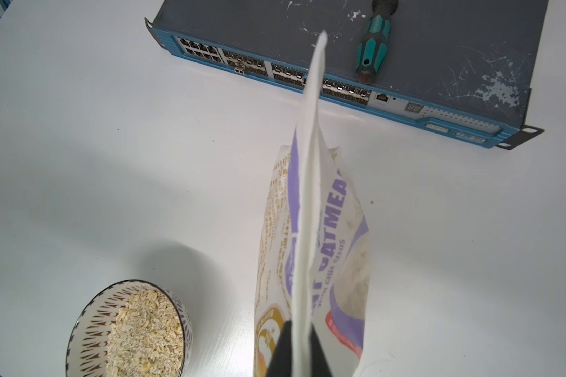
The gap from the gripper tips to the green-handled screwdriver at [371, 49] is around twenty-four centimetres.
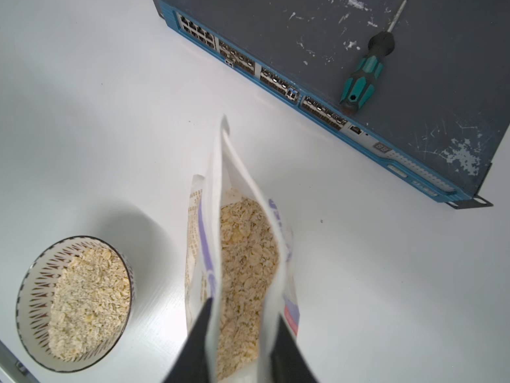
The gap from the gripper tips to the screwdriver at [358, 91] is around twenty-three centimetres.
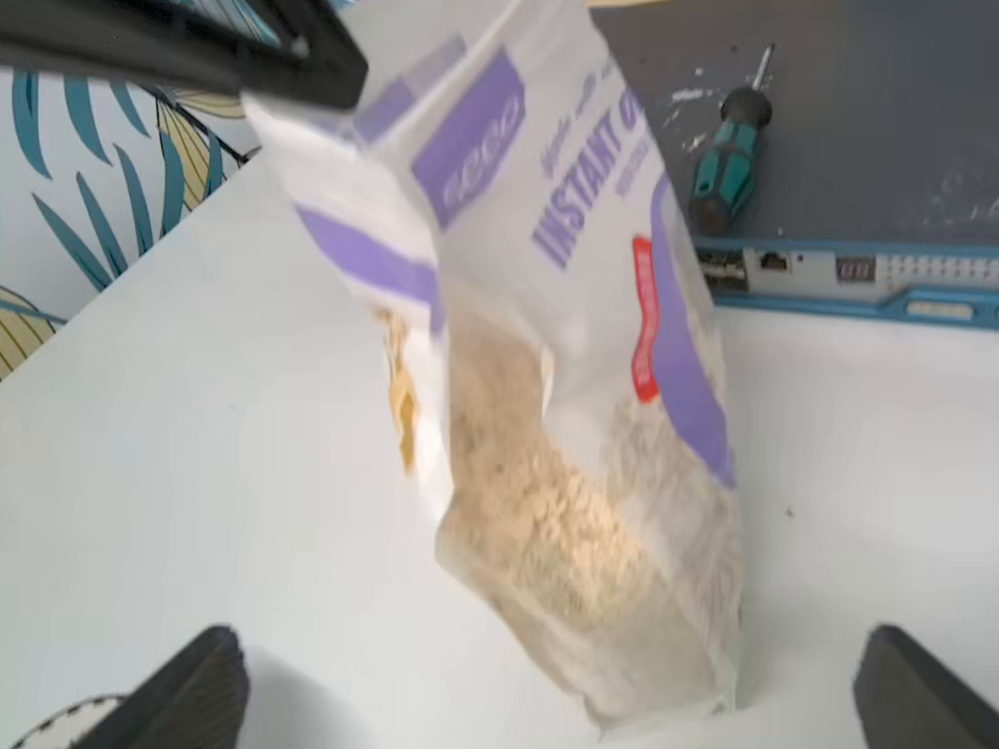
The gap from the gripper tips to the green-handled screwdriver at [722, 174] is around twenty-four centimetres.
